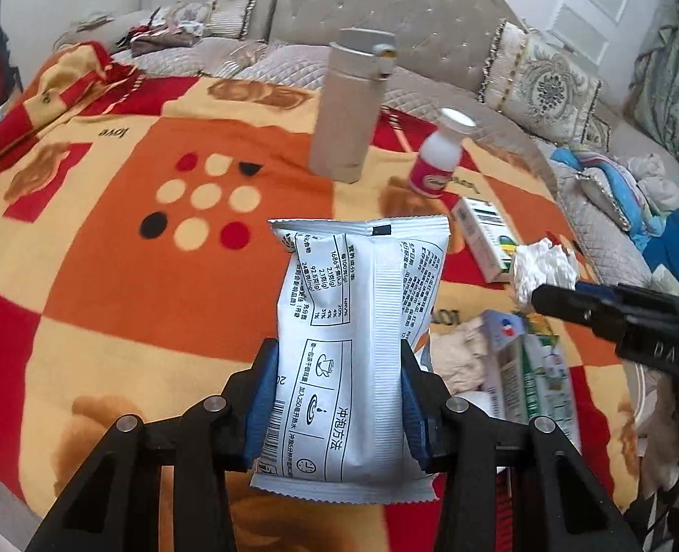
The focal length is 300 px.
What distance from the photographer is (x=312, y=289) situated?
0.11 m

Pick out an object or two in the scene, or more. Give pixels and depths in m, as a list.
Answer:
- white snack packet [354,326]: 0.104 m

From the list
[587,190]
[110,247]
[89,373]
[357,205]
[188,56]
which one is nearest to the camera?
[89,373]

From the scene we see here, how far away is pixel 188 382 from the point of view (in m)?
0.17

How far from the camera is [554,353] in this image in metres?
0.18

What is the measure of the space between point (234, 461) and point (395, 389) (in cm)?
5.8

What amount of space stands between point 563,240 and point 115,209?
2.019 feet

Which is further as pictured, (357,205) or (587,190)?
(587,190)

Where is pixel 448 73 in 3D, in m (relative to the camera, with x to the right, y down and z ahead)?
(0.553, -1.019, 1.211)

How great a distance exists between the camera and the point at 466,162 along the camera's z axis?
1.486 feet

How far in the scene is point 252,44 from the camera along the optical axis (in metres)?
1.13

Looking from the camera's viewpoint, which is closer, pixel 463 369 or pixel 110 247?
pixel 463 369

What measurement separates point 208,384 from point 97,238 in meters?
0.18

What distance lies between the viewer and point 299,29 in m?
1.16

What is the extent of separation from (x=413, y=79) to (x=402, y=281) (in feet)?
4.29

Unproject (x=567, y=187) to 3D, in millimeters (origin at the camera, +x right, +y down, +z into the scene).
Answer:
(1013, -389, 1025)

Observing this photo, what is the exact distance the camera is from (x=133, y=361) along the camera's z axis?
170 mm

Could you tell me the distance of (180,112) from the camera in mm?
359
